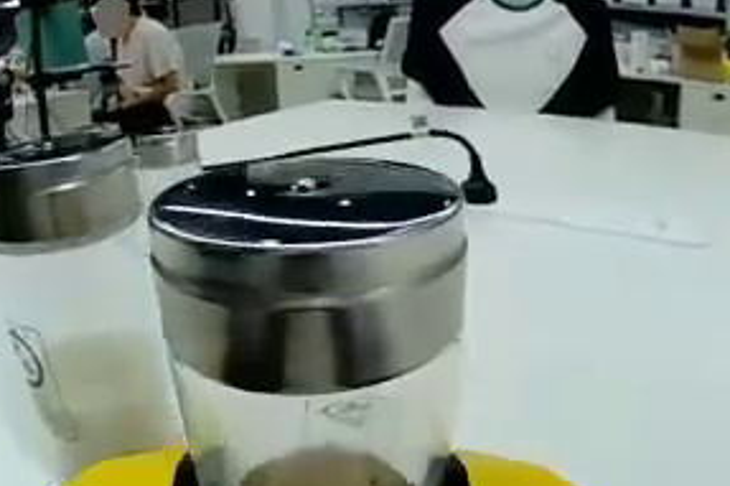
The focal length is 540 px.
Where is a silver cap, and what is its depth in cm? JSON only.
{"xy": [311, 278], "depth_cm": 7.1}
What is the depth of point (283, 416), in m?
0.08
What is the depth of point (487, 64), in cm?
106.6
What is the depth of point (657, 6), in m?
3.69
